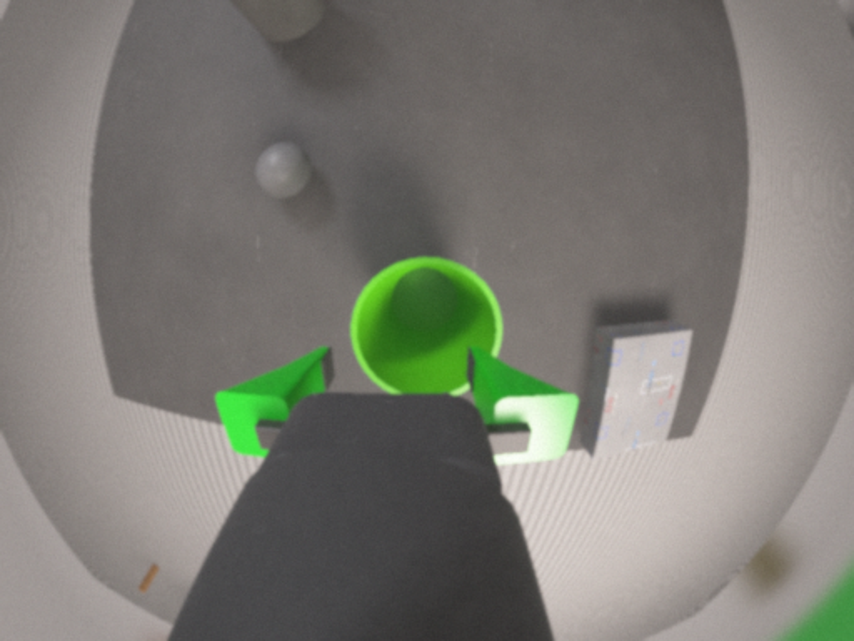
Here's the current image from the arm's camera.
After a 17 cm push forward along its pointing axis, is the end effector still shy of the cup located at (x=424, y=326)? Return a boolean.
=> false
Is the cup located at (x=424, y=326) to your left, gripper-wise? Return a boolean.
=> false
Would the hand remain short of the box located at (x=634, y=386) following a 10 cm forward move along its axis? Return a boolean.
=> false
